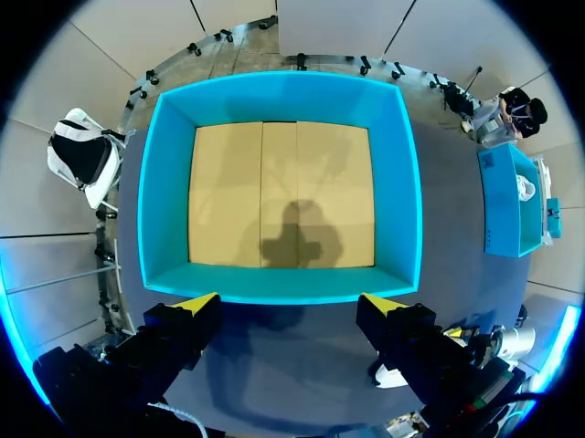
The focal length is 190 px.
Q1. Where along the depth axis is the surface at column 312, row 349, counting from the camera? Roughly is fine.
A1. 34cm

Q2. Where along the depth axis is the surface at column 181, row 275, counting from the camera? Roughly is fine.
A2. 26cm

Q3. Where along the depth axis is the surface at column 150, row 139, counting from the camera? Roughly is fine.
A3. 20cm

